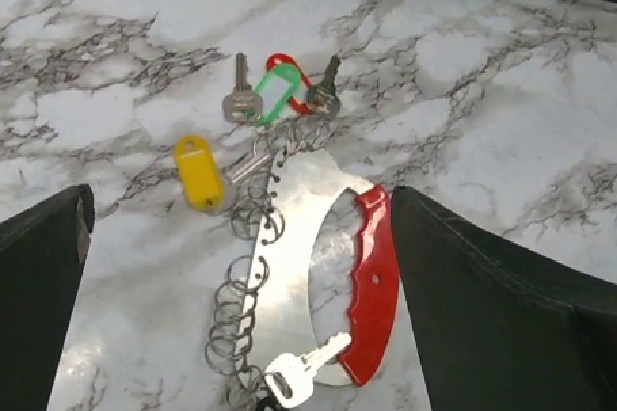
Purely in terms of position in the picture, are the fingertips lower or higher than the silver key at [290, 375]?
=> Higher.
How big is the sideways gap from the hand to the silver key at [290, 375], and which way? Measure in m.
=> Right by 0.021 metres.
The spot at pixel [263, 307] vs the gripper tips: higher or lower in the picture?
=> Lower.
